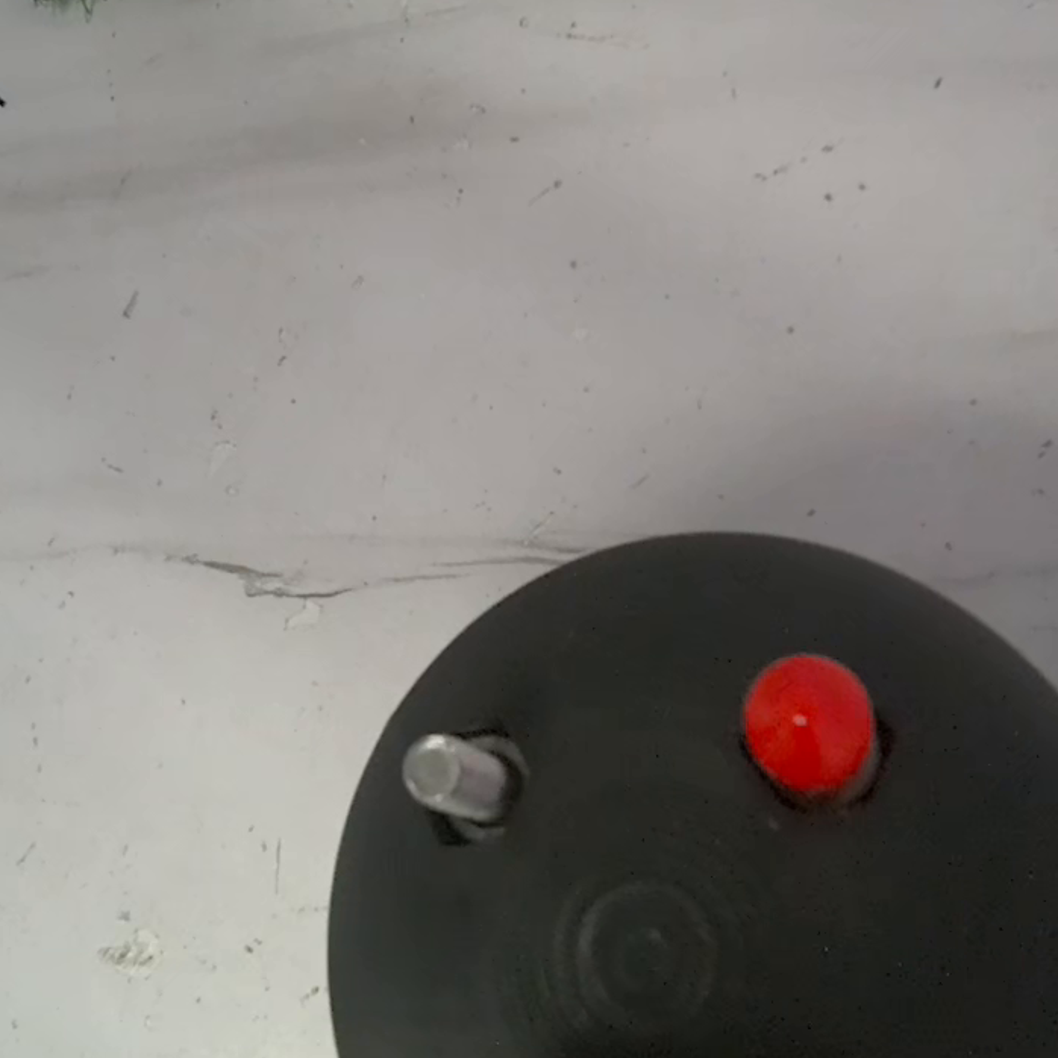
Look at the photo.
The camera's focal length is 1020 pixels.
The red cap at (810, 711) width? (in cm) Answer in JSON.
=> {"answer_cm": 1.2}
